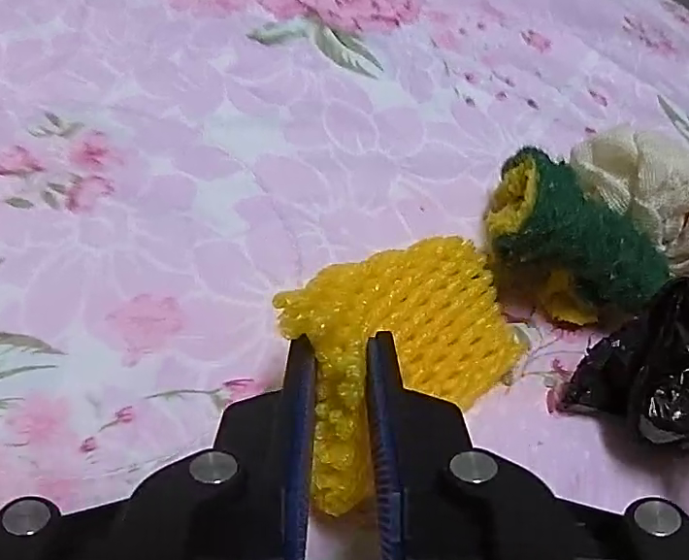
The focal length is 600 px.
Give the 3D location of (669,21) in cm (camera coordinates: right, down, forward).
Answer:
(23.5, -17.7, 35.4)

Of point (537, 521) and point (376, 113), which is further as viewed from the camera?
point (376, 113)

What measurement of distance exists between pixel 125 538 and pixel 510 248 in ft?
0.405

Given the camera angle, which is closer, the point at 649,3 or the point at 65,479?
the point at 65,479

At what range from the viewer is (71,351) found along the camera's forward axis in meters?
0.140

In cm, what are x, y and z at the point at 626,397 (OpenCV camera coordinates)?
(7.6, 3.4, 14.9)

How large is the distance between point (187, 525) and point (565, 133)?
21.7 centimetres

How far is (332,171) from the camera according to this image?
7.63 inches

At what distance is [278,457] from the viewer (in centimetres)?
8.5

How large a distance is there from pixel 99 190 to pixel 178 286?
42 millimetres

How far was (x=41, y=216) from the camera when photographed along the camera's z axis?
0.523ft

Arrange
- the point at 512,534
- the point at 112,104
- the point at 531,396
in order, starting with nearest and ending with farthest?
the point at 512,534 < the point at 531,396 < the point at 112,104

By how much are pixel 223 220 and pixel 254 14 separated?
0.115 metres

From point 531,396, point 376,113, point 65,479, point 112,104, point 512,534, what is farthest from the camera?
point 376,113

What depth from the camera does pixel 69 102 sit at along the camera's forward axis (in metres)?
0.187

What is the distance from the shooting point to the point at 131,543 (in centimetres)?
6.5

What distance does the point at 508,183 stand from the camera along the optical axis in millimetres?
165

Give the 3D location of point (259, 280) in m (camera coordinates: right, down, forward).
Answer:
(-0.023, 0.000, 0.165)

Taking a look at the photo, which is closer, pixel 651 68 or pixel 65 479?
pixel 65 479

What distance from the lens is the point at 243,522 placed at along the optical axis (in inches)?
2.88

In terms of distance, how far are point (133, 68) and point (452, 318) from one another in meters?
0.148

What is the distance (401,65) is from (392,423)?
18.2 cm

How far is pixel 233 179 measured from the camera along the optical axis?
0.183 m
